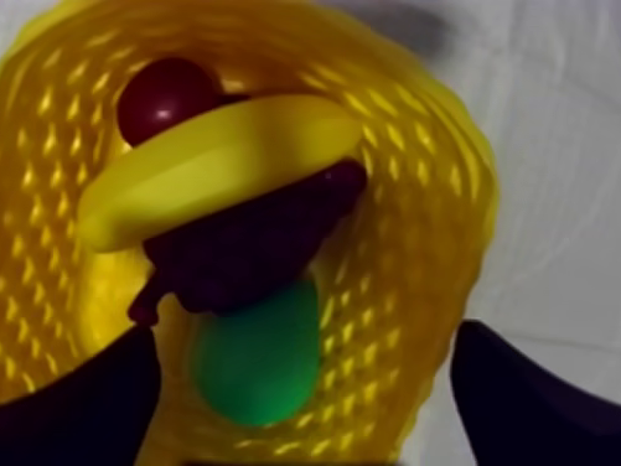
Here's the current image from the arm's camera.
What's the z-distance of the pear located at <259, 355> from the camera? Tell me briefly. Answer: Somewhere near 21.5 centimeters.
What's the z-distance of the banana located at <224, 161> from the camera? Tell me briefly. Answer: Somewhere near 17.8 centimeters.
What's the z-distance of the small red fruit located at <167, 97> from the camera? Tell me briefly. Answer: Somewhere near 18.7 centimeters.
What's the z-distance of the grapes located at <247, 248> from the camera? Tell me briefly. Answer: Somewhere near 20.1 centimeters.
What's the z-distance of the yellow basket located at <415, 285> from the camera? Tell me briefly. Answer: Somewhere near 20.1 centimeters.
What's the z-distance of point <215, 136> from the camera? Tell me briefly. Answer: Somewhere near 17.7 centimeters.
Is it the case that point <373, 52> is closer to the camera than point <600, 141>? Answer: Yep
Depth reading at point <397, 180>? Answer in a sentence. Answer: It's about 21.9 centimeters away.
